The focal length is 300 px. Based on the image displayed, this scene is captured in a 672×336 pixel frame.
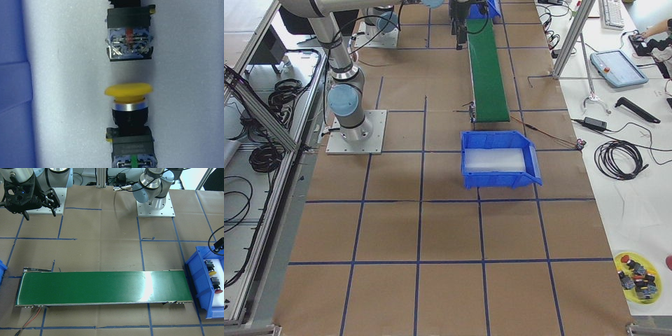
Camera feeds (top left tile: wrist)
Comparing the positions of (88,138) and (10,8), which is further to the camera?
(88,138)

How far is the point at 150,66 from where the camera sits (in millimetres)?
257

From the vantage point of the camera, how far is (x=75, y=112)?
0.863 feet

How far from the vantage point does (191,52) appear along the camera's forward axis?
25.3cm

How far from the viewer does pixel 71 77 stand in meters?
0.260

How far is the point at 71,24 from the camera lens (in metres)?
0.256

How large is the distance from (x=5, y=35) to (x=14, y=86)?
3.8 centimetres

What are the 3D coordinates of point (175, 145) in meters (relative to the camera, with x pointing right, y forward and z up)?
(0.056, 0.261, -0.054)

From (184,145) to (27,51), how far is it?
0.520 feet

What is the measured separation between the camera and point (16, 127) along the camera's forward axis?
0.230 metres

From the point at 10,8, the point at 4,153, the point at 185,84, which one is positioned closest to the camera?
the point at 4,153

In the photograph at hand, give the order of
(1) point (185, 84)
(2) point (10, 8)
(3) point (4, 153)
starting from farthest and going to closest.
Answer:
(1) point (185, 84)
(2) point (10, 8)
(3) point (4, 153)

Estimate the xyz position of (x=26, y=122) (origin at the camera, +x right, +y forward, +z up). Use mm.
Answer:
(-71, 251, -32)

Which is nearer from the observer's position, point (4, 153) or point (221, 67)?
point (4, 153)

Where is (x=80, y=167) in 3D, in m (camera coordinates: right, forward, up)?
(-0.028, 0.267, -0.075)

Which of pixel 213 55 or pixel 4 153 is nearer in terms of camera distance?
pixel 4 153

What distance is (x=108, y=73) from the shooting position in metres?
0.259

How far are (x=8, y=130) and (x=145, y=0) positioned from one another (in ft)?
0.490

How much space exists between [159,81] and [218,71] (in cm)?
5.1

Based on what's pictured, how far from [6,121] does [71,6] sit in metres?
0.109

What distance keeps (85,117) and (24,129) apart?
52 millimetres

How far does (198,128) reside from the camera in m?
0.259

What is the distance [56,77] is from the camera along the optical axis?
26.1 cm
